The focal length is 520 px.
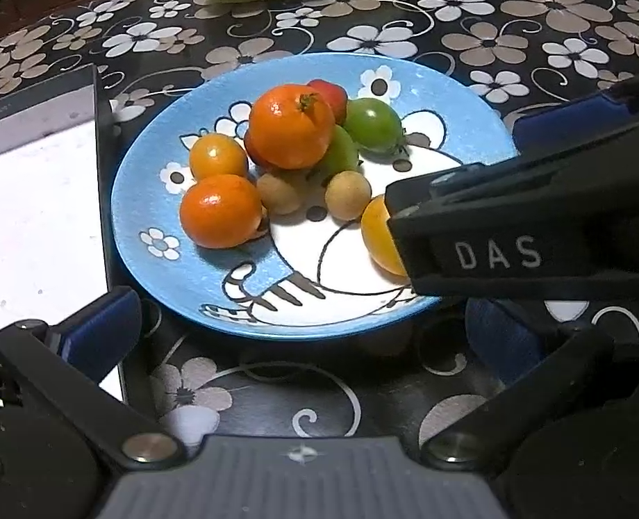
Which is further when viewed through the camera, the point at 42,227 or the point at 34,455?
the point at 42,227

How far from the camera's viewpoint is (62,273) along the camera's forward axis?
260 mm

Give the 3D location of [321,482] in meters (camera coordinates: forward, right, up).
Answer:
(0.060, 0.000, -0.027)

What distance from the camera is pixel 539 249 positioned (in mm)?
86

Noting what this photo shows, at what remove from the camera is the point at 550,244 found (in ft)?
0.273

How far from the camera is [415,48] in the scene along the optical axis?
378 millimetres

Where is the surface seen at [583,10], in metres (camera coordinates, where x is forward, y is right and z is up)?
(0.407, 0.256, 0.226)

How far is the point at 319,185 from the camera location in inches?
10.42

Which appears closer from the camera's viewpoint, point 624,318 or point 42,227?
point 624,318

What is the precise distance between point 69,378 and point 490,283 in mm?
81

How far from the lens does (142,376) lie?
20.8 cm

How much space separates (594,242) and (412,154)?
0.221 meters

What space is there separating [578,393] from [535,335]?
26 millimetres

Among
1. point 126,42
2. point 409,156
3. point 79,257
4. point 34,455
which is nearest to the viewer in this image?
point 34,455

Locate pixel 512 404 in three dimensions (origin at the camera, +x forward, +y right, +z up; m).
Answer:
(0.074, 0.030, -0.023)

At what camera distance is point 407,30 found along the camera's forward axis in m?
0.399

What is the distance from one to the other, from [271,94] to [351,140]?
0.053 m

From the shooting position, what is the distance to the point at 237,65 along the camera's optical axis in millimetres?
387

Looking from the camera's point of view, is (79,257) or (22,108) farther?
(22,108)

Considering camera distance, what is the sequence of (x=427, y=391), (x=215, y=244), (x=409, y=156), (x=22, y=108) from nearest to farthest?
1. (x=427, y=391)
2. (x=215, y=244)
3. (x=409, y=156)
4. (x=22, y=108)

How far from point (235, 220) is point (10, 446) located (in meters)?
0.188

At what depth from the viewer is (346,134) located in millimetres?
274

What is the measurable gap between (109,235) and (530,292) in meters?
0.189
